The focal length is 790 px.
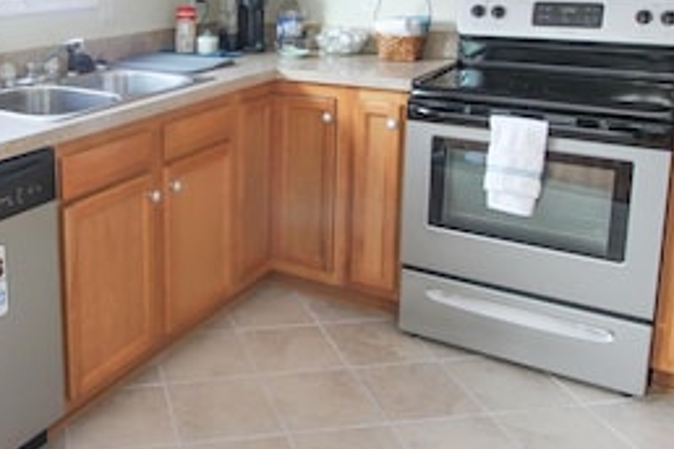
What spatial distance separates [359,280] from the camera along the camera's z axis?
3119 mm

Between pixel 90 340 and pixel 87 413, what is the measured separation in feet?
0.85

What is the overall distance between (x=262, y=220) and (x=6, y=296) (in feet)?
4.49

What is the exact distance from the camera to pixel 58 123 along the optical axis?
194 cm

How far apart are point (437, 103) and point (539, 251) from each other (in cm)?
56

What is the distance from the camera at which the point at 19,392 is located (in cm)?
199

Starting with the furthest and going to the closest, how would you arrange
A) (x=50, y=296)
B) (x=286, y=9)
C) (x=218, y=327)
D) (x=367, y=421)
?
(x=286, y=9), (x=218, y=327), (x=367, y=421), (x=50, y=296)

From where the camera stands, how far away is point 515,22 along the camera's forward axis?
311cm

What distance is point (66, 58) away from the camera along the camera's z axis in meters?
2.72

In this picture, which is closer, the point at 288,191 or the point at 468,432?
the point at 468,432

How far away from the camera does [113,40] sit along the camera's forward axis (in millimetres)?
2979

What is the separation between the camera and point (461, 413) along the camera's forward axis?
2.58 metres

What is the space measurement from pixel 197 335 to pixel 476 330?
949 mm

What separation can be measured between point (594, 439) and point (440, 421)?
41 cm

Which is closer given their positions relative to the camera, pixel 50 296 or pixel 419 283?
pixel 50 296

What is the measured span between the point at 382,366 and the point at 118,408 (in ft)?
2.91

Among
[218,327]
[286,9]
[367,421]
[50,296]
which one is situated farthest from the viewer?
[286,9]

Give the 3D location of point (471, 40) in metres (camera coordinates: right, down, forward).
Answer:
(0.51, -0.73, 3.20)

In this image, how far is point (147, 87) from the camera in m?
2.75

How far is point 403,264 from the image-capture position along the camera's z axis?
9.61ft

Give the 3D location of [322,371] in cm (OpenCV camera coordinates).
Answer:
(-7, 47, 273)

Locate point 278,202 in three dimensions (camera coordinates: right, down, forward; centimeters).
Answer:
(-24, -9, 316)
